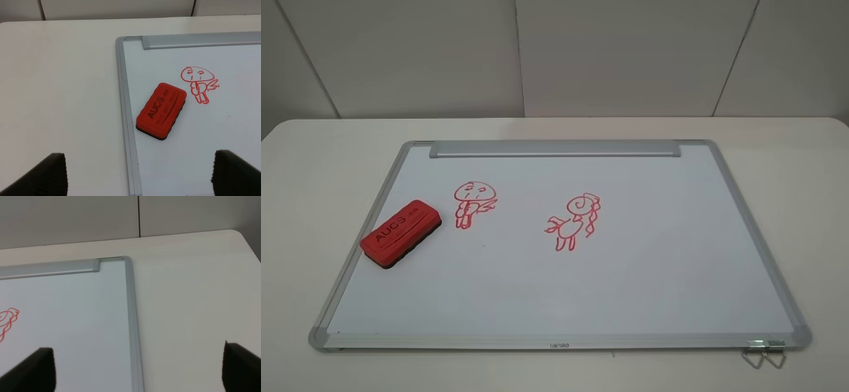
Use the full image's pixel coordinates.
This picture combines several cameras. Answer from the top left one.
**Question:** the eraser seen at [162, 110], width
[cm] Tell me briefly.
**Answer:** Side to side, the width of the eraser seen at [162, 110] is about 5.8 cm.

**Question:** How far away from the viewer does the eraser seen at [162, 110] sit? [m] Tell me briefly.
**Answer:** The eraser seen at [162, 110] is at a depth of 0.430 m.

